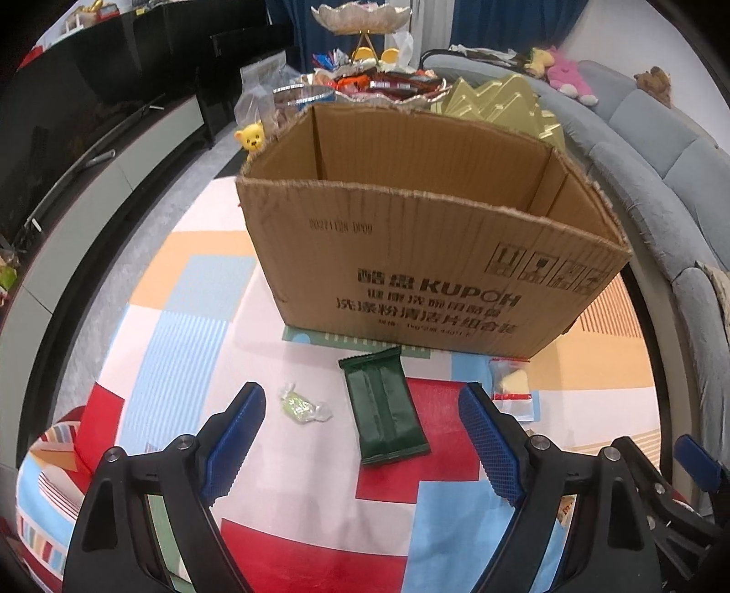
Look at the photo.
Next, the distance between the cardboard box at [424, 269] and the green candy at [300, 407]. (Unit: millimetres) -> ~141 mm
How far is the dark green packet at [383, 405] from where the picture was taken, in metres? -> Close to 0.211 m.
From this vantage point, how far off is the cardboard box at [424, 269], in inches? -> Approximately 6.1 in.
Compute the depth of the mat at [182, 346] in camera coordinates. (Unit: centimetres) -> The depth is 24.6 cm.
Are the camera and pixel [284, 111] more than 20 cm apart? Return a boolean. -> True
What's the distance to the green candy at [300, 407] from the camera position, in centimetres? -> Roughly 21.0 cm.
